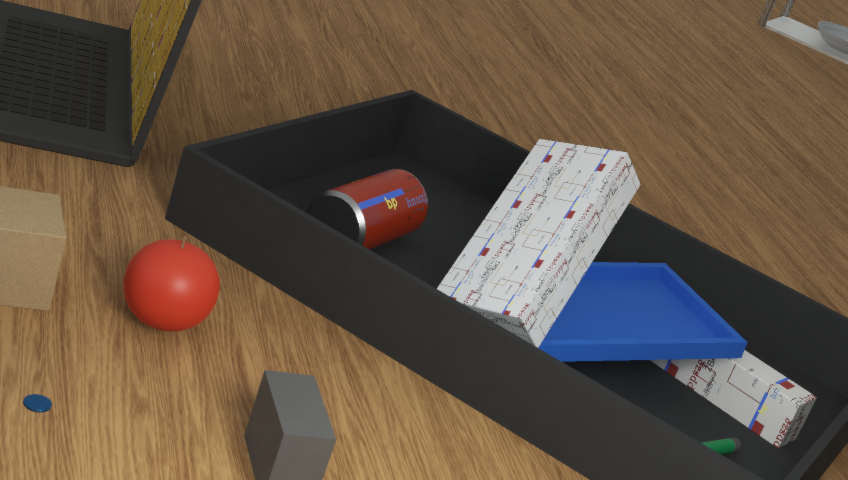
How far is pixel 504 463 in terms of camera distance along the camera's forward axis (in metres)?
1.134

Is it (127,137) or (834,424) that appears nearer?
(834,424)

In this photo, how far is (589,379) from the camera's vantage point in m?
1.140

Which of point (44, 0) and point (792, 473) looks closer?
point (792, 473)

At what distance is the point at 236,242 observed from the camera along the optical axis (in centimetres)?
128.5

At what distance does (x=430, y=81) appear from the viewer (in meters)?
1.915

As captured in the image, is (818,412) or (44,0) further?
(44,0)

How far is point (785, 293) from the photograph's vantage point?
144.6cm

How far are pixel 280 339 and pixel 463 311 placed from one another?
15.5cm

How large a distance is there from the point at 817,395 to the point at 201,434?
0.667 m

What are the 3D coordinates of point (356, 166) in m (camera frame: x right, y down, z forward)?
(-0.074, -0.080, 1.568)

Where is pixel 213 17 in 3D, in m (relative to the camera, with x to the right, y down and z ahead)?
(-0.274, -0.289, 1.869)

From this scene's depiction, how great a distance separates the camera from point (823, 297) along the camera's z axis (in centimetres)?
166.6

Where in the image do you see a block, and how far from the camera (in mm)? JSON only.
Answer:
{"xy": [289, 429], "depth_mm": 975}

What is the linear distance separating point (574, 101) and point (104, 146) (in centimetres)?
83.6

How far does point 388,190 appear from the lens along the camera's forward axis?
1.371 meters

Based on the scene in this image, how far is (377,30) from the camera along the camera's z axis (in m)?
2.042

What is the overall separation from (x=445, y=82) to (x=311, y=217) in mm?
724

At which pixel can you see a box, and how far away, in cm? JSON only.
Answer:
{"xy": [542, 236], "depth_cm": 122.8}
